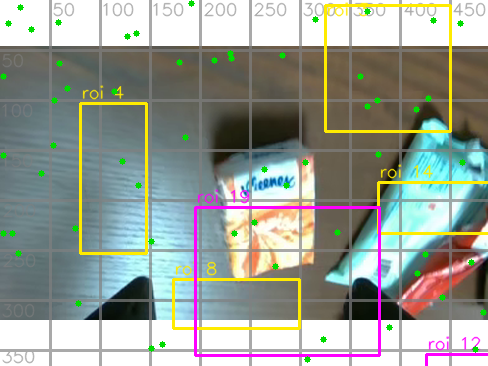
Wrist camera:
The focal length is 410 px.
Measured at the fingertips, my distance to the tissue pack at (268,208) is 12.3 cm.
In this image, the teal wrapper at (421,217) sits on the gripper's right.
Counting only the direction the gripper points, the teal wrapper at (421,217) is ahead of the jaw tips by 14.7 cm.
